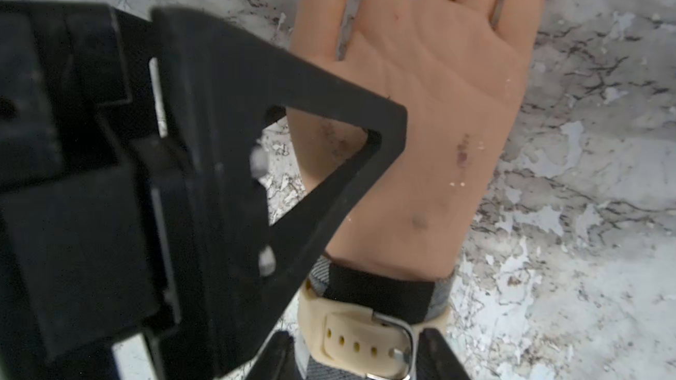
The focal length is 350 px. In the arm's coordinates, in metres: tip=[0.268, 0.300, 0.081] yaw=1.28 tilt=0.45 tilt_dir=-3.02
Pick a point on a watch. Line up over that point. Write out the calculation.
Watch: pixel (330, 333)
Where the gripper would land: (376, 259)
Offset right in the picture ≈ -0.009 m
Offset up in the picture ≈ -0.007 m
Picture right, in the arm's axes = (cos(yaw), sin(yaw)) = (cos(1.28), sin(1.28)) = (0.287, 0.958)
Picture up, in the arm's axes = (-sin(yaw), cos(yaw)) = (-0.958, 0.287)
Move = offset right * picture right + offset up * picture up = -0.009 * (0.287, 0.958) + (-0.007) * (-0.958, 0.287) = (0.004, -0.011) m
New position = tip + move = (0.268, 0.300) + (0.004, -0.011) = (0.272, 0.289) m
Length of the move = sqrt(0.004^2 + (-0.011)^2) = 0.012 m
Lined up before moving (within 0.02 m)? 0.012 < 0.02, so yes
